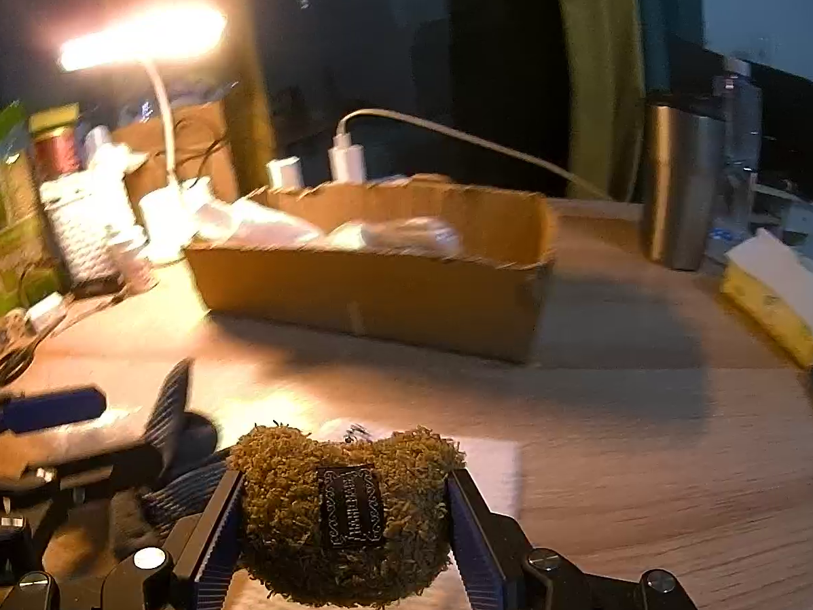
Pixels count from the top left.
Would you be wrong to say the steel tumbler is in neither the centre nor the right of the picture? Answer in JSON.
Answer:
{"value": "yes"}
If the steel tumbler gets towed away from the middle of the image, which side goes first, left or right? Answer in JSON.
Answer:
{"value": "right"}
